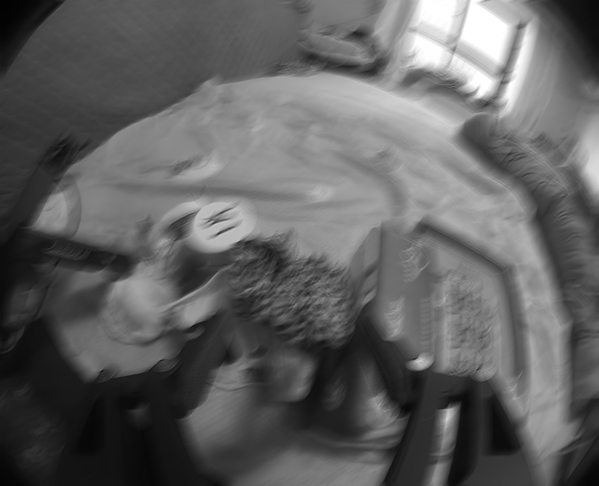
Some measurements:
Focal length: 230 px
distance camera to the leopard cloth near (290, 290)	15.5cm
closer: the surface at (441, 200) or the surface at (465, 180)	the surface at (441, 200)
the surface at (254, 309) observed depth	13.7cm
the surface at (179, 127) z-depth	43.4cm
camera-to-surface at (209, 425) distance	15.4cm
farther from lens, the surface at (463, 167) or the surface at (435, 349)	the surface at (463, 167)
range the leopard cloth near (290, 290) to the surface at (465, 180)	64.1cm
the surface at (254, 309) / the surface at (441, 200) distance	43.9cm
